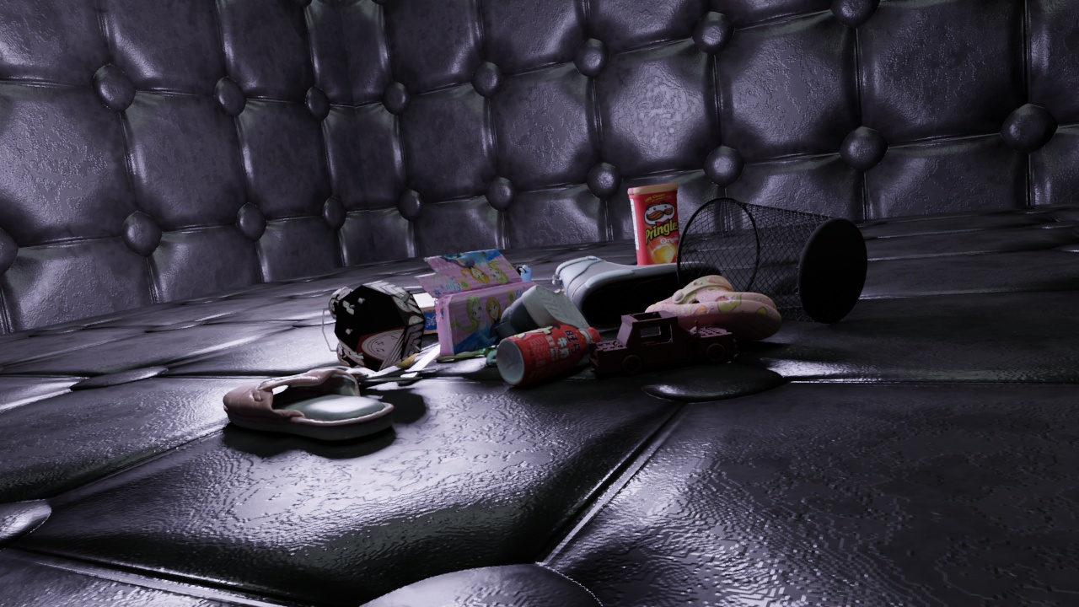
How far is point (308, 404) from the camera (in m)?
0.829
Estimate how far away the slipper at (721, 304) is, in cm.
102.1
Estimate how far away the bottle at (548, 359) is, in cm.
94.4
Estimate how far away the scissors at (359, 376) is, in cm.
102.4
